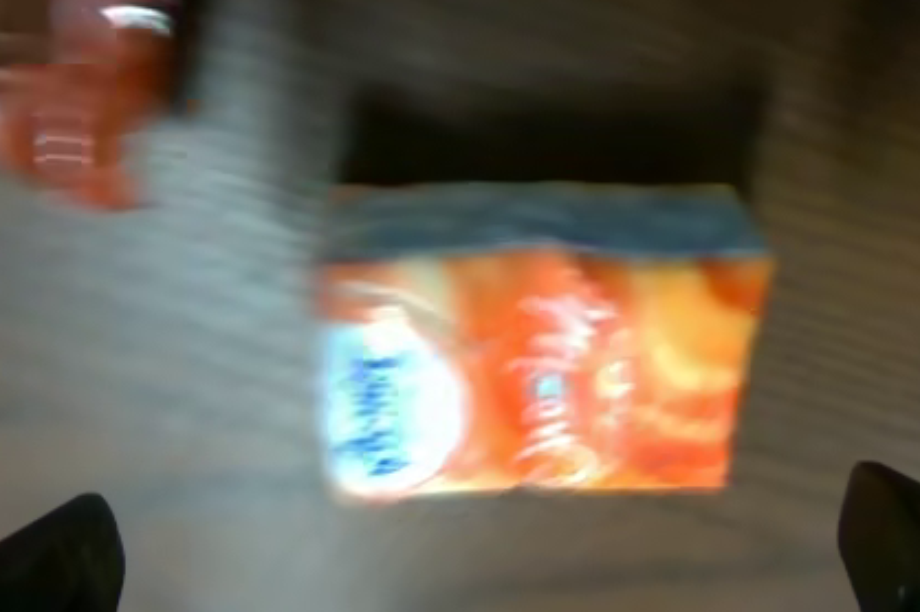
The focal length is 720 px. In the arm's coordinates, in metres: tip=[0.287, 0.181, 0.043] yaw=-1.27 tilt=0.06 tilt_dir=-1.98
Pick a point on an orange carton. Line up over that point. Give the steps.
Orange carton: at (535, 337)
Going straight down, the gripper lands at: (456, 448)
Offset right in the image: about 0.011 m
Offset up in the image: about 0.019 m
Image right, in the arm's axes = (cos(yaw), sin(yaw)) = (cos(-1.27), sin(-1.27)) = (0.296, -0.955)
Image up, in the arm's axes = (-sin(yaw), cos(yaw)) = (0.955, 0.296)
Move = offset right * image right + offset up * image up = 0.011 * (0.296, -0.955) + 0.019 * (0.955, 0.296) = (0.021, -0.005) m
New position = tip + move = (0.287, 0.181) + (0.021, -0.005) = (0.308, 0.176) m
Length of the move = sqrt(0.021^2 + (-0.005)^2) = 0.022 m
Lined up before the move (within 0.02 m)? 0.022 >= 0.02, so no
